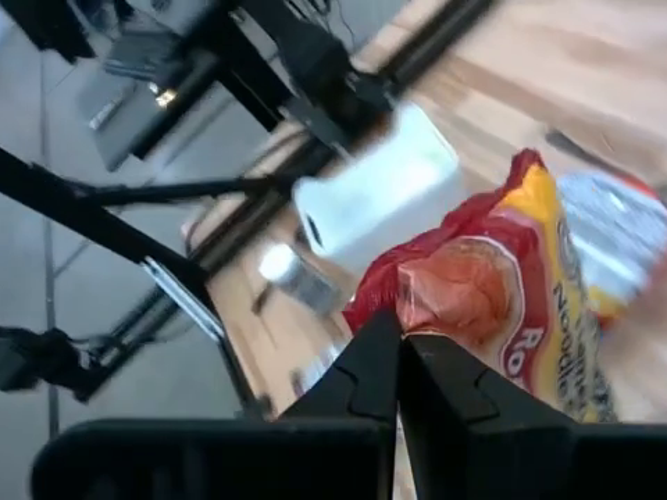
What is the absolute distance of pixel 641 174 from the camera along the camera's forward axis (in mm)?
443

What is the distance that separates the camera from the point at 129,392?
2.07 metres

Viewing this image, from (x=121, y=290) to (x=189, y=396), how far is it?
93.7 centimetres

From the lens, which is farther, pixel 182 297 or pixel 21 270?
pixel 21 270

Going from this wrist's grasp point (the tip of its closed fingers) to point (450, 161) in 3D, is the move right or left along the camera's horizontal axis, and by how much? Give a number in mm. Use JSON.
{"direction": "right", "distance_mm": 112}

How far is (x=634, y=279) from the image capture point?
33.6 cm

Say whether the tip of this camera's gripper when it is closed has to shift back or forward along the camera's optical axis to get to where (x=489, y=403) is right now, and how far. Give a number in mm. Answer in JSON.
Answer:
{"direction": "back", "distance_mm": 47}

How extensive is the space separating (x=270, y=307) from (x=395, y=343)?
0.57 meters

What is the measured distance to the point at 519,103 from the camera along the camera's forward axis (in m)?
0.57

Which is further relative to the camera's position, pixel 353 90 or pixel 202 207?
pixel 202 207

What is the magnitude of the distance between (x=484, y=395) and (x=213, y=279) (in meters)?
0.71

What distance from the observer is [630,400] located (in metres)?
0.36

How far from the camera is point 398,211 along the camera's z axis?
489 mm

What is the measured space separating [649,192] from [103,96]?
4.262 ft

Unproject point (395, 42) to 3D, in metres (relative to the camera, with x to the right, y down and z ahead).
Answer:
(0.107, -0.358, 0.771)

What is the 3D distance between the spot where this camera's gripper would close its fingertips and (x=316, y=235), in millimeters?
460

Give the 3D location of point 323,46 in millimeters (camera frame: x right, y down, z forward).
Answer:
(-13, -273, 605)

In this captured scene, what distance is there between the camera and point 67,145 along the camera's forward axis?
336.9cm

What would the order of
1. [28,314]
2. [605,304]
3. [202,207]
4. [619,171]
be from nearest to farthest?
1. [605,304]
2. [619,171]
3. [202,207]
4. [28,314]

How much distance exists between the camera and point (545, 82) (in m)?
0.56

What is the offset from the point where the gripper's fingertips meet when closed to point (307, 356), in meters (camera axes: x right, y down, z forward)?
(-0.047, 0.113, 0.455)

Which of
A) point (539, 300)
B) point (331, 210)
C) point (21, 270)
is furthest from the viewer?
point (21, 270)

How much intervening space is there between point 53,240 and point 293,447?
380.9 cm

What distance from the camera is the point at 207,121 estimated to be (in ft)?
9.48

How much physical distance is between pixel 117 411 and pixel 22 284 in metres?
1.68

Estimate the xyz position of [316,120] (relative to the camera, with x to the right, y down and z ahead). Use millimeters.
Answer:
(-27, -214, 745)

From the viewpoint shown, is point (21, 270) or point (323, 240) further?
point (21, 270)
